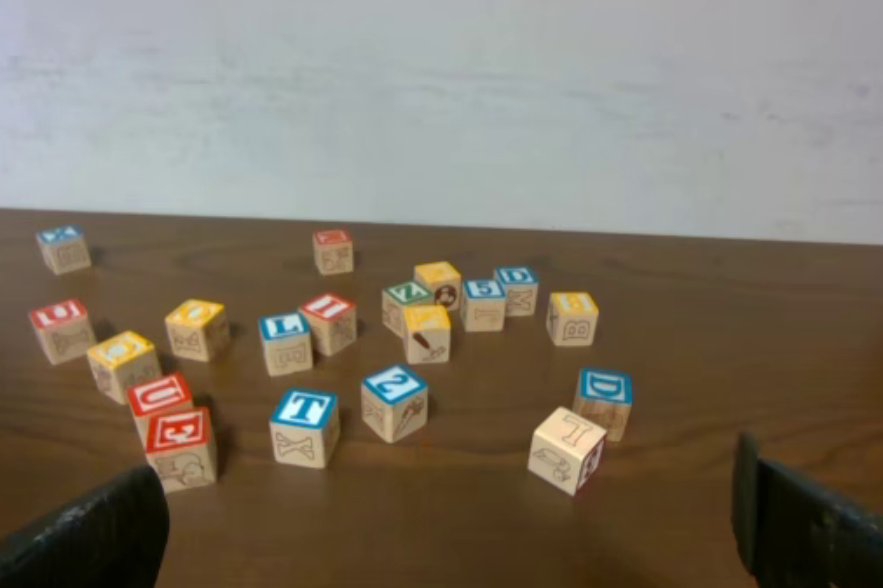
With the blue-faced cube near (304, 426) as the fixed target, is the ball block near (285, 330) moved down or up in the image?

down

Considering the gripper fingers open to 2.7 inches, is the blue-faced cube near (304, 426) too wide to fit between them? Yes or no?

no

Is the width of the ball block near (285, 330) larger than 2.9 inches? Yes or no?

no

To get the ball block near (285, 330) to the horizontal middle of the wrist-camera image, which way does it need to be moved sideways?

right

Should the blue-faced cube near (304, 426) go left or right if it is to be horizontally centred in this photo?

right

